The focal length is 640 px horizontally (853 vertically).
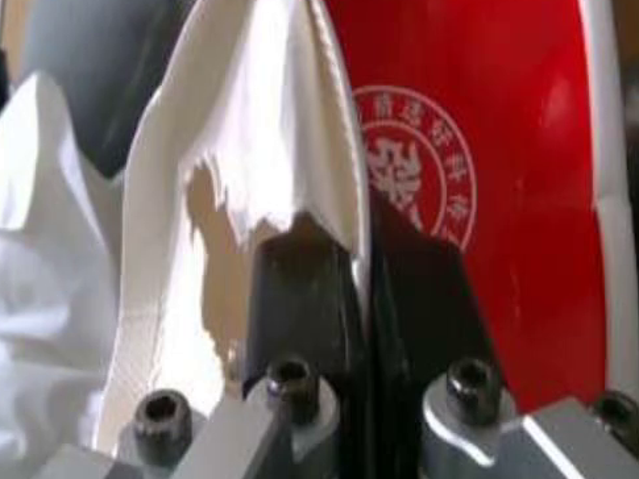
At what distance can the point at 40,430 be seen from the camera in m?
0.52

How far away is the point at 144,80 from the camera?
2.291ft

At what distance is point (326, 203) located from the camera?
134 millimetres

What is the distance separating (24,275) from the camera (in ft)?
1.69

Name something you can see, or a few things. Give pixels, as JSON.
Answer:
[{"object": "wrapper", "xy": [461, 132]}]

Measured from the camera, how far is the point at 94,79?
26.85 inches

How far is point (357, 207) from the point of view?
5.17 inches

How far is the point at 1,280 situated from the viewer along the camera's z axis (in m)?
0.51
